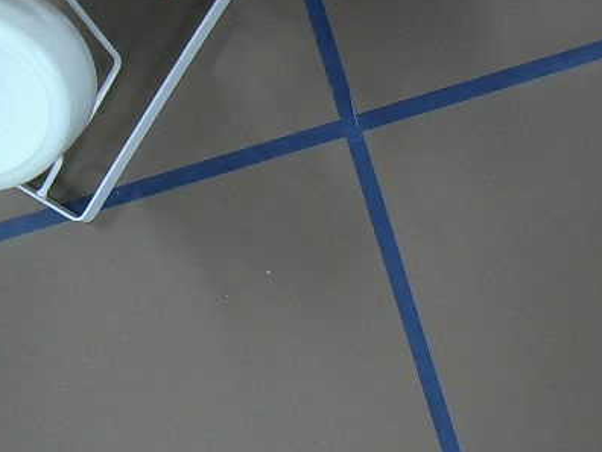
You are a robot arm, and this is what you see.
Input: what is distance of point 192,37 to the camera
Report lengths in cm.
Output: 40.0 cm.
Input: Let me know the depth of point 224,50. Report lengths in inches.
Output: 15.7 in.
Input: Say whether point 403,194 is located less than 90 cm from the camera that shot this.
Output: Yes.
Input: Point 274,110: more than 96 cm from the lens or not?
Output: No.
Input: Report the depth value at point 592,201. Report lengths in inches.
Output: 15.1 in.
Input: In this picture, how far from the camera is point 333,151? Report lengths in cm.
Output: 39.4 cm.
